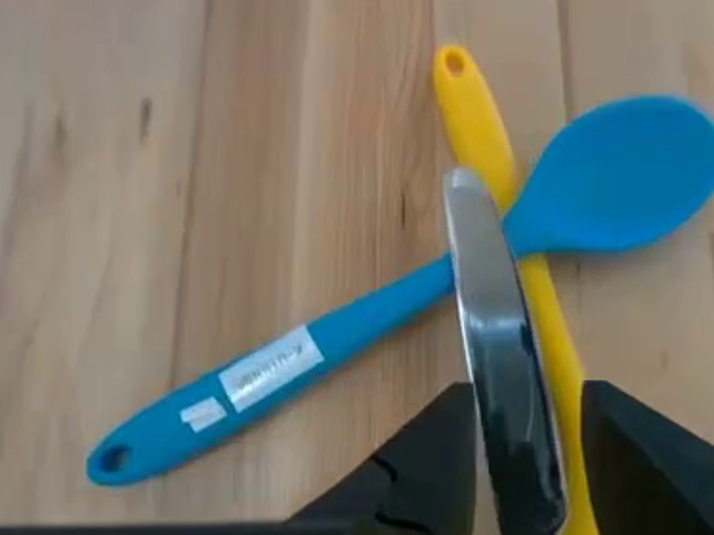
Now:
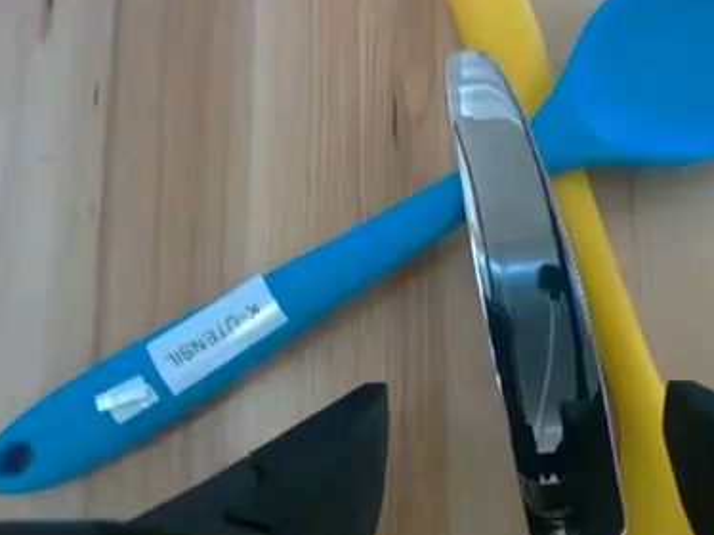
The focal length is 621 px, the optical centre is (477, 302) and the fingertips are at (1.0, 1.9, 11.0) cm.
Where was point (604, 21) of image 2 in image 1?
[561, 146]
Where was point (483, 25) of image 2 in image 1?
[471, 146]
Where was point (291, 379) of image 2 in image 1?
[321, 404]
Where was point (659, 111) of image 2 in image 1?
[598, 214]
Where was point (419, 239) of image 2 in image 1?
[419, 303]
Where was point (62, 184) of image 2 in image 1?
[151, 255]
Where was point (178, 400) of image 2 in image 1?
[240, 416]
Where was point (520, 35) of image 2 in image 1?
[498, 155]
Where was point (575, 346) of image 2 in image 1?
[537, 386]
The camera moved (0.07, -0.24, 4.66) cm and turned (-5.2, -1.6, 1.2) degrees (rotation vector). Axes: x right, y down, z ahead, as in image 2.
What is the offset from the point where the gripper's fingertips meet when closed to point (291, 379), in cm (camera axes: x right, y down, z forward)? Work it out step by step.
Same point in image 1: (321, 404)
Lens distortion: small
Without the rotation = (321, 404) rotated by (5.2, 1.6, -1.2) degrees = (342, 349)
Shift in x = 342 − 291 = 51 px
Pixels from centre = 342 − 477 = -135 px
Depth = (focal length × move right − pixels from centre × move ahead) / shift = (621 × 0.07 − (-135) × 4.66) / 51 = (43.47 − (-629.1)) / 51 = 672.57 / 51 = 13.2 cm
Right of the camera = (x − centre x) × depth / focal length = (291 − 477) × 13.2 / 621 = -4.0 cm
Down from the camera = (y − centre y) × depth / focal length = (379 − 302) × 13.2 / 621 = 1.6 cm
Offset = (right, down, depth) − fingertips = (-4.0, 1.6, 13.2) − (1.0, 1.9, 11.0) = (-5.0, -0.3, 2.2) cm
Between the fingers? no
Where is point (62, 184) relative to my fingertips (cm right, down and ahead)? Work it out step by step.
Same point in image 1: (151, 255)
Lens distortion: small
Without the rotation = (151, 255) rotated by (5.2, 1.6, -1.2) degrees = (168, 206)
Shift in x = 168 − 62 = 106 px
Pixels from centre = 168 − 477 = -309 px
Depth = (focal length × move right − pixels from centre × move ahead) / shift = (621 × 0.07 − (-309) × 4.66) / 106 = (43.47 − (-1439.94)) / 106 = 1483.41 / 106 = 14.0 cm
Right of the camera = (x − centre x) × depth / focal length = (62 − 477) × 14.0 / 621 = -9.4 cm
Down from the camera = (y − centre y) × depth / focal length = (184 − 302) × 14.0 / 621 = -2.7 cm
Offset = (right, down, depth) − fingertips = (-9.4, -2.7, 14.0) − (1.0, 1.9, 11.0) = (-10.4, -4.6, 3.0) cm
Between the fingers? no
